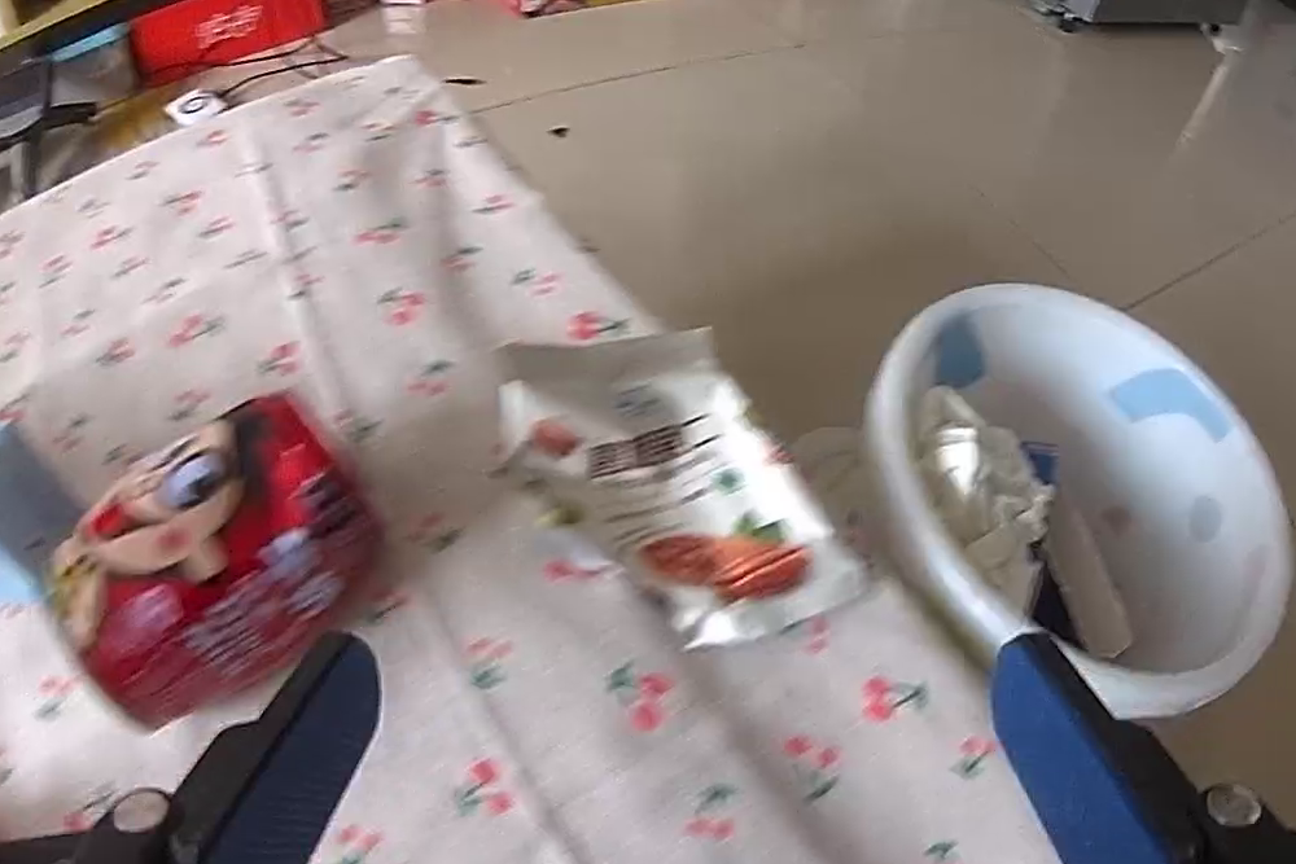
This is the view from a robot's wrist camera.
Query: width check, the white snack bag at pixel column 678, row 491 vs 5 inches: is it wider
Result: No.
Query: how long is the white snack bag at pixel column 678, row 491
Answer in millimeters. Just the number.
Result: 99
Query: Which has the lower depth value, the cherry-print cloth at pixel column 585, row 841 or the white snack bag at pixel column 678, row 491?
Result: cherry-print cloth
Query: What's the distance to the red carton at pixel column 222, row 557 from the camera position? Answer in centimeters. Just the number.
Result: 15.6
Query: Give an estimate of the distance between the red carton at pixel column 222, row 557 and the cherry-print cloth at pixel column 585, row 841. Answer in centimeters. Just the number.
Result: 10.5
